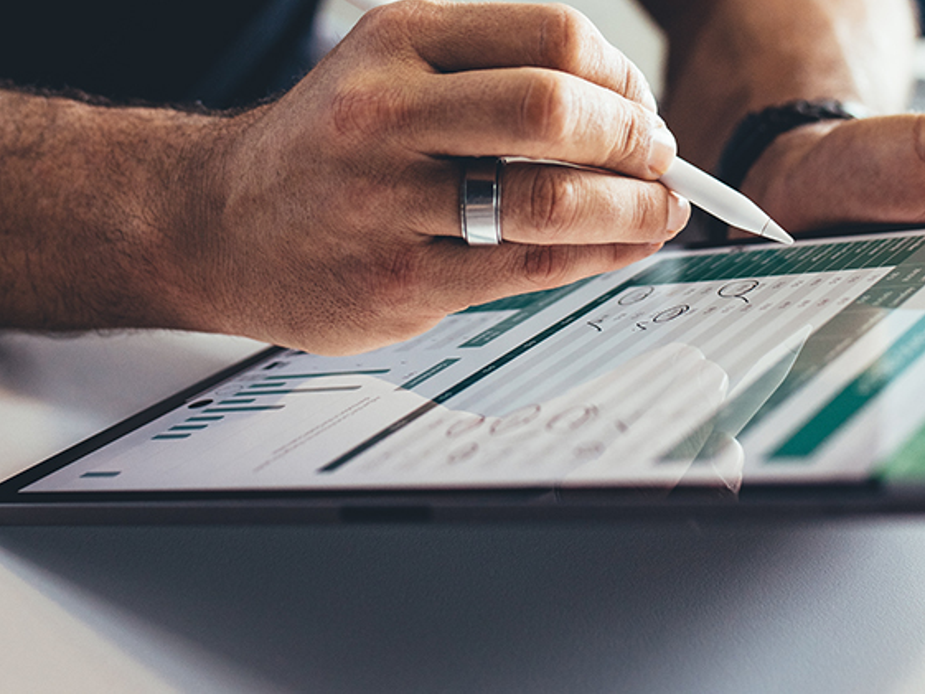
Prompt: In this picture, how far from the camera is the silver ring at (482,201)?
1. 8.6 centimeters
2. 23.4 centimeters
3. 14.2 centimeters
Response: 2

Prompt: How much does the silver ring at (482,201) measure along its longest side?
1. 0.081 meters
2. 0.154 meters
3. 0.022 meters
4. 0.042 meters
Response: 3

